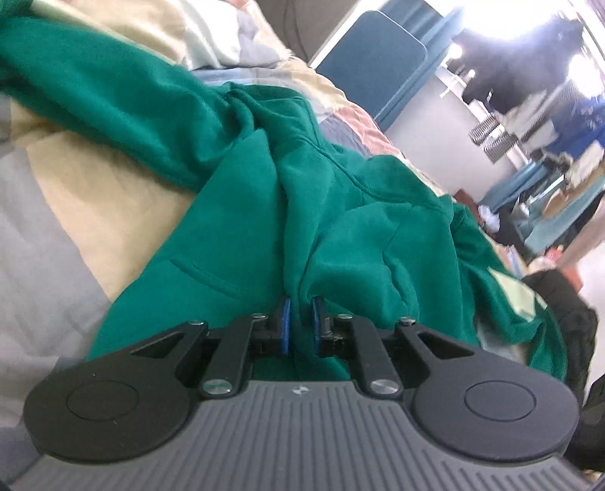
Can you tell how far pixel (438, 59) is from the camera, in feet? Roughly is fine.
Answer: 5 feet.
What's farther from the viewpoint: pixel (188, 141) or pixel (329, 284)?
Answer: Pixel (188, 141).
At what distance from the camera does pixel (410, 128) appear, in feet? Roughly is fine.
Answer: 7 feet.
how much further is pixel (447, 105) than pixel (185, 99) from the cam
[feet] Roughly is fine.
Answer: 6 feet.
Along the viewing direction, how far away is pixel (538, 217), in feet? Roughly is fine.
Answer: 5 feet.
